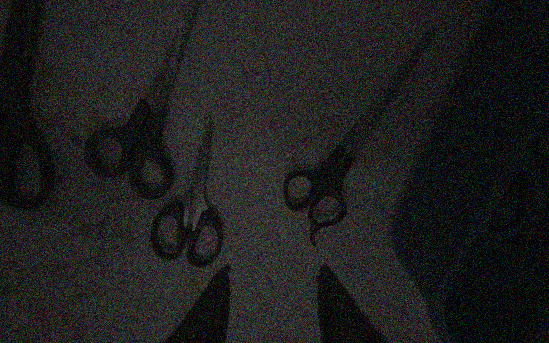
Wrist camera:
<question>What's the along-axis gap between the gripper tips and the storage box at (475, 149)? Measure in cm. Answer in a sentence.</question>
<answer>I'd say 3.4cm.</answer>
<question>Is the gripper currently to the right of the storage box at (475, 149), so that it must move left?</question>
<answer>no</answer>
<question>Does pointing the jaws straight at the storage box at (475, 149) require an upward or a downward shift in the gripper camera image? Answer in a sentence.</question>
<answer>Shift up.</answer>
